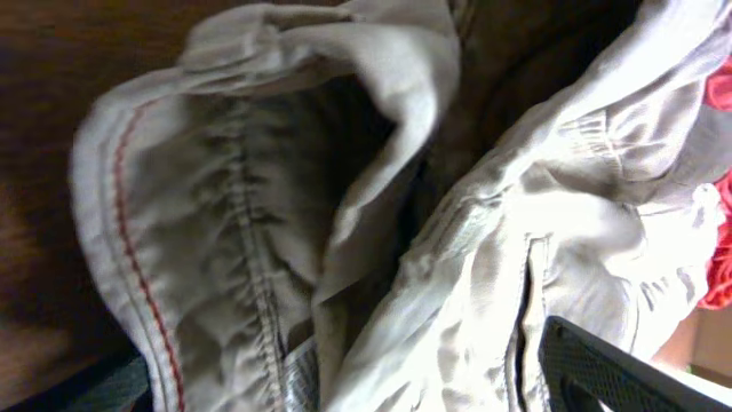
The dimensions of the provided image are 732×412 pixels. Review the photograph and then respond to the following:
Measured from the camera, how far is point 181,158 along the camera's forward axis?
0.086m

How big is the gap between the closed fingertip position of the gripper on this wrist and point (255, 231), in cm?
3.9

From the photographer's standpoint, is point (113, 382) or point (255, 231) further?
point (255, 231)

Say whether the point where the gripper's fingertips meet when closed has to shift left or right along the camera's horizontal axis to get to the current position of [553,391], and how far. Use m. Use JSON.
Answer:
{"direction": "right", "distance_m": 0.046}

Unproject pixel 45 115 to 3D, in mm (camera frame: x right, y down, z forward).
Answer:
(-67, -19, 77)

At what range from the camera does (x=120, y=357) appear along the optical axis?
0.072 meters

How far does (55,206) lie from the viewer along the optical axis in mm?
80

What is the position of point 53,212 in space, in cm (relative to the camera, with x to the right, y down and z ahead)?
(-6.8, 0.1, 8.0)

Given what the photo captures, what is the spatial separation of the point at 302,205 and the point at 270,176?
12 mm

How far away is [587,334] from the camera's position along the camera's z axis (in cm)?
8.0

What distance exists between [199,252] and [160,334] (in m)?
0.020

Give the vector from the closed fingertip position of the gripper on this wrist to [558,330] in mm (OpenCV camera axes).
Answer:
(46, -5, -8)

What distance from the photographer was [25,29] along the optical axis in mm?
73

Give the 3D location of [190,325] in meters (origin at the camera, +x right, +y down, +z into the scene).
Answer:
(-0.042, 0.028, 0.088)

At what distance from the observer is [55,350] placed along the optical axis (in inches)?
3.28

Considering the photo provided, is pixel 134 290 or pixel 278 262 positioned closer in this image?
pixel 134 290

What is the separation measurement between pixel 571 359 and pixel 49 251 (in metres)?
0.117

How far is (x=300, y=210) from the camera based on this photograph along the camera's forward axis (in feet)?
0.337

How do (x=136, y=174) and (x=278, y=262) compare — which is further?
(x=278, y=262)

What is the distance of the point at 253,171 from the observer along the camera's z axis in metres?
0.096

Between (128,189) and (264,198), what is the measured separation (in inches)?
1.22

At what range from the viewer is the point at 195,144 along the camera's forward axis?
3.44 inches

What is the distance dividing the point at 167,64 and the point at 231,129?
21 mm

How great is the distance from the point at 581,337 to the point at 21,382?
0.122m
